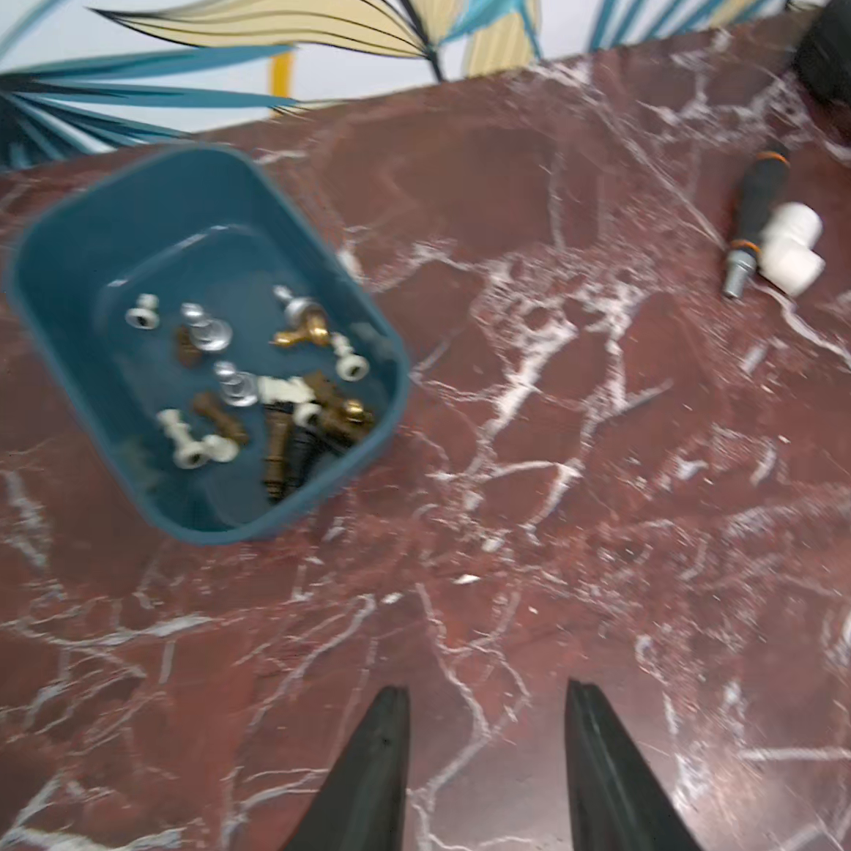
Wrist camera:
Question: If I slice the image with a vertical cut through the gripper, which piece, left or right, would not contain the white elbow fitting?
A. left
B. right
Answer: A

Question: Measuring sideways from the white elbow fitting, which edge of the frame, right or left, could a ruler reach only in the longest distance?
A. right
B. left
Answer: B

